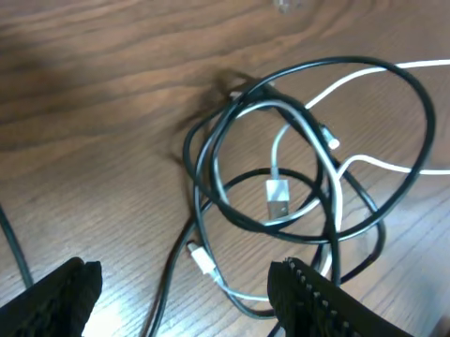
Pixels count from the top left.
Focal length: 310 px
| side offset the plug at 276,186 | right 6cm |
| the plug at 276,186 depth | 19cm |
